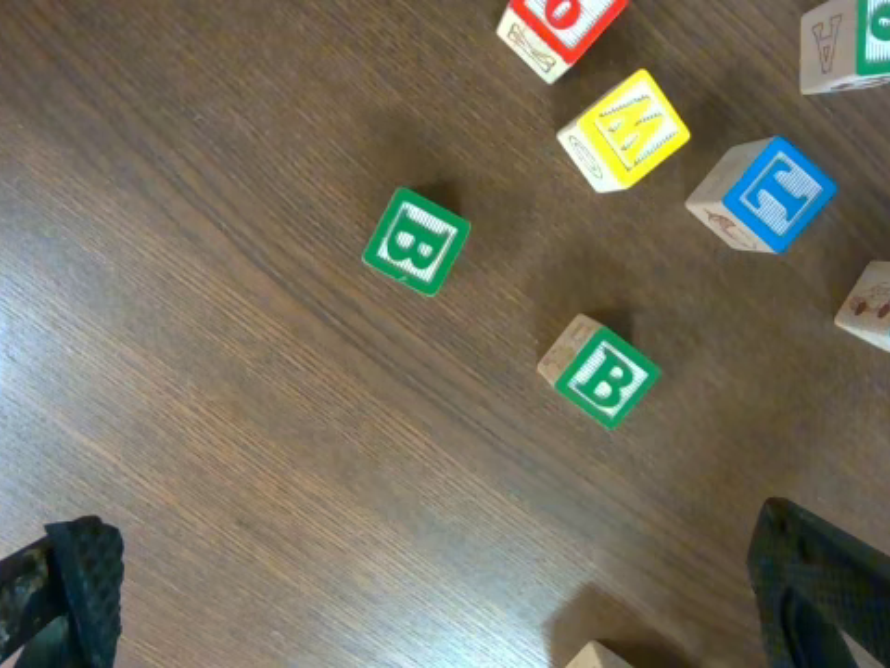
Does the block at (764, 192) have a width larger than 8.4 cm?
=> nope
